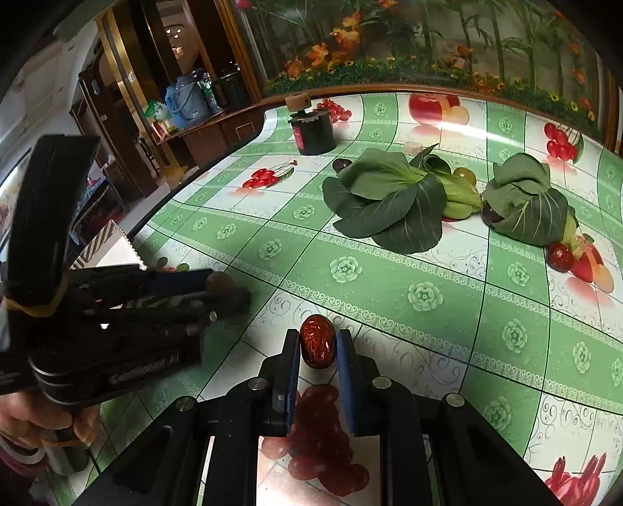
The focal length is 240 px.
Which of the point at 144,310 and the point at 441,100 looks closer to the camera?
the point at 144,310

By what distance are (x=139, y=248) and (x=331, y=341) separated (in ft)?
1.041

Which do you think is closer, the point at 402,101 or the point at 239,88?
the point at 402,101

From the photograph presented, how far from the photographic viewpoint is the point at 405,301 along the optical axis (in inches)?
5.62

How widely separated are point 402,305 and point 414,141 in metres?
0.261

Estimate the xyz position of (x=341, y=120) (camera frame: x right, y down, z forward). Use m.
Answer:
(0.047, -0.264, 0.342)

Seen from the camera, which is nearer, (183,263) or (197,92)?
(183,263)

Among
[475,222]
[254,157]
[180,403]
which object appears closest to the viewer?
[180,403]

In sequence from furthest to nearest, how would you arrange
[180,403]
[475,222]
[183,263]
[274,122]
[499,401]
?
[274,122] → [183,263] → [475,222] → [499,401] → [180,403]

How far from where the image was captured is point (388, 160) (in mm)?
176

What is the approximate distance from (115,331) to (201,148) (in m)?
1.601

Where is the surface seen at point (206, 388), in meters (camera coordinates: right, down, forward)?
(-0.070, 0.074, 0.136)

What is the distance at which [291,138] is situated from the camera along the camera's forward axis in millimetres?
387

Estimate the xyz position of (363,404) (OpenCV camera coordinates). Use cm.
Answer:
(1.6, 4.0, 6.6)

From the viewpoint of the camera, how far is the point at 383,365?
0.401 ft

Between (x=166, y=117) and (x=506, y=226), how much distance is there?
78.11 inches

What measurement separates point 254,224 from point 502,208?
0.229 meters

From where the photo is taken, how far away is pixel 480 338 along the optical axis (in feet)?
0.374

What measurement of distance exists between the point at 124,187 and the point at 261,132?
375.1 cm

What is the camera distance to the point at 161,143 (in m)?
1.379

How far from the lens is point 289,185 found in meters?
0.268

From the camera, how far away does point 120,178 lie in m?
2.533

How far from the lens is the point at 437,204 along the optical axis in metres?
0.162
